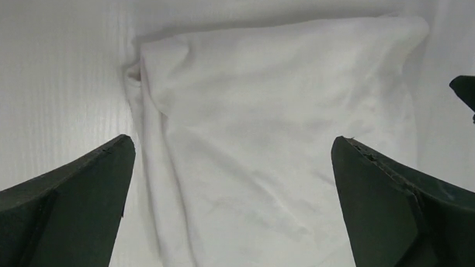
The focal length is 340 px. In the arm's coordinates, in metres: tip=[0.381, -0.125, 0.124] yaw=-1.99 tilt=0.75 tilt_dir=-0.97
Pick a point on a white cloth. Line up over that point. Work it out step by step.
White cloth: pixel (247, 99)
Going straight down, the gripper lands at: (173, 93)
Gap right in the image ≈ 0.060 m
Gap up in the image ≈ -0.011 m
Image right, in the arm's axes = (cos(yaw), sin(yaw)) = (cos(-1.99), sin(-1.99)) = (-0.407, -0.913)
Image up, in the arm's axes = (-sin(yaw), cos(yaw)) = (0.913, -0.407)
Move = gap right × image right + gap up × image up = 0.060 × (-0.407, -0.913) + (-0.011) × (0.913, -0.407) = (-0.034, -0.050) m
Target = tip + move = (0.381, -0.125) + (-0.034, -0.050) = (0.347, -0.175) m
Length of the move = √((-0.034)² + (-0.050)²) = 0.060 m
Lined up before the move (within 0.02 m)? 0.060 ≥ 0.02, so no
